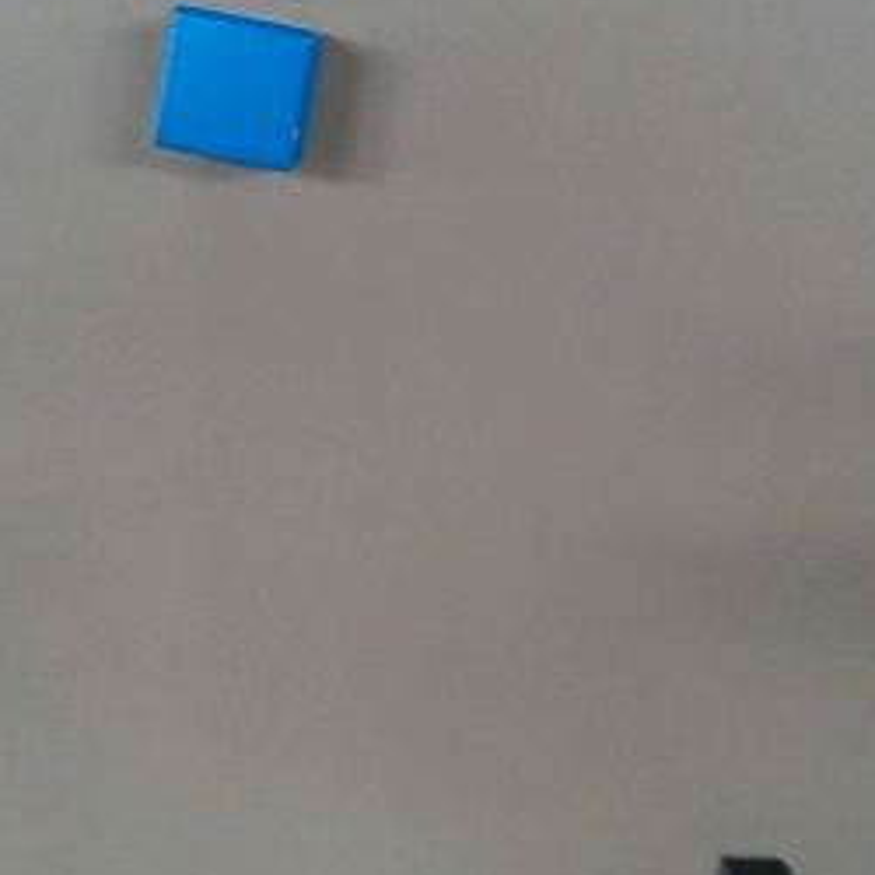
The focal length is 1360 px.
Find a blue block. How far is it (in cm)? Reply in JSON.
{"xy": [239, 92], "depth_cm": 46.9}
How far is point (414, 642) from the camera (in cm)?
57.2
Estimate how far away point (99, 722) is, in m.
0.587
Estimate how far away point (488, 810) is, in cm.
59.1
